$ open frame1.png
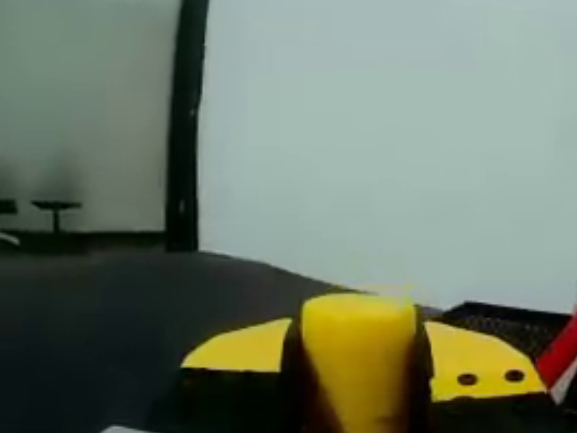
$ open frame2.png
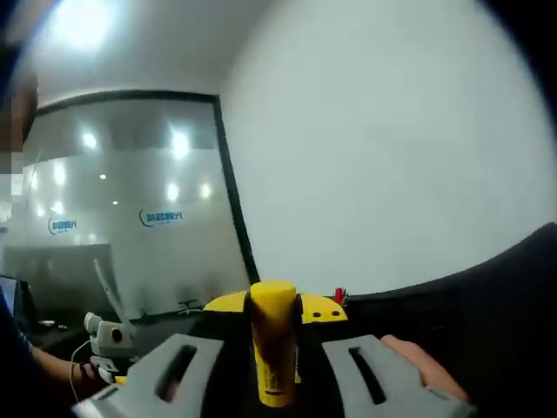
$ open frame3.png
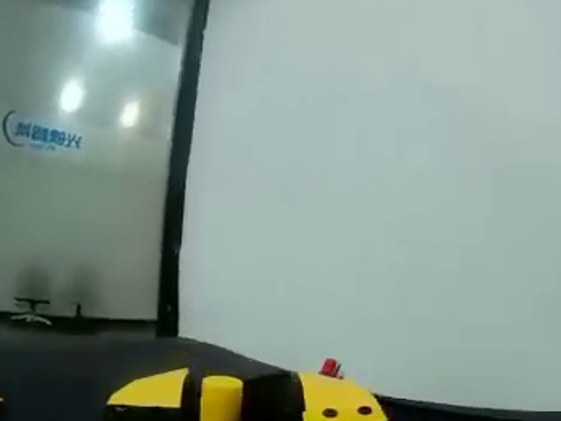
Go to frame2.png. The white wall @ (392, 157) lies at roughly 0.39 m from the camera.
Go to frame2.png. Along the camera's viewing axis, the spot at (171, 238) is 0.83 m out.
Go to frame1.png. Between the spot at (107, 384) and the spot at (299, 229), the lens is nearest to the spot at (107, 384).
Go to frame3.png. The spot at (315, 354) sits 0.59 m from the camera.
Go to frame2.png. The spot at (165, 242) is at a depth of 0.81 m.
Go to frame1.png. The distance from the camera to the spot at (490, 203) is 0.44 m.
